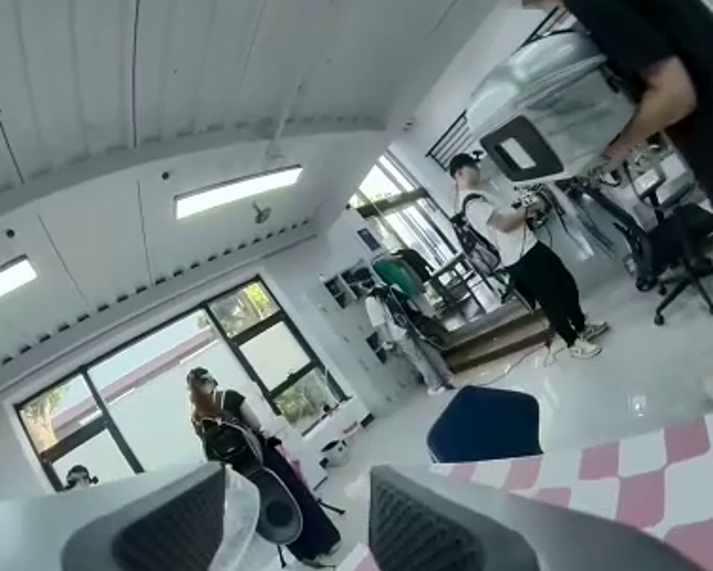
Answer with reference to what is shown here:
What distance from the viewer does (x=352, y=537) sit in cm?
156.0

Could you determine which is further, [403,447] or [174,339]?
[174,339]

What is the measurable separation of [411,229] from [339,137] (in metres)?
3.691

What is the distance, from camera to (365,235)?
207.57 inches

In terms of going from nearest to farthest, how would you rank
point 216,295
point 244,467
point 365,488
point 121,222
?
point 244,467, point 121,222, point 365,488, point 216,295

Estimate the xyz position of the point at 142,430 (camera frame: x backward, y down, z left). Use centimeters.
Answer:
(-230.5, 156.0, 230.5)

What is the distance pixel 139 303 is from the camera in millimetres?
2620

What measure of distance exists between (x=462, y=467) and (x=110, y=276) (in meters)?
3.065

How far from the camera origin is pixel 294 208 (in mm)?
3854

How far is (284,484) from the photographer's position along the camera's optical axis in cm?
142.4

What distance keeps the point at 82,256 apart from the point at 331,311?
8.772 ft

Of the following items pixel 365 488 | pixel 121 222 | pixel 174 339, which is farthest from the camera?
pixel 174 339

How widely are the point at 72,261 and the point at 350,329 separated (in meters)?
2.982

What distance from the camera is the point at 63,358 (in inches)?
77.63

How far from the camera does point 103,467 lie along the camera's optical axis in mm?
1878

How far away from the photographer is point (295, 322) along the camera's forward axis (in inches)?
153.95

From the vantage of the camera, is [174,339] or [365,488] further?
[174,339]

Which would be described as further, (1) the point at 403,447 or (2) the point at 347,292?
(2) the point at 347,292

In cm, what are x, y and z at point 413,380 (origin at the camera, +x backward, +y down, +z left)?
(-364.4, 123.1, -77.2)

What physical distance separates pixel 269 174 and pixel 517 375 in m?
2.696

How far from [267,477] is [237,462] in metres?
0.200

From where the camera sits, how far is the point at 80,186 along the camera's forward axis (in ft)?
3.842

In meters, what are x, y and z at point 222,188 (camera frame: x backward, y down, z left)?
(-1.911, -0.740, 0.949)
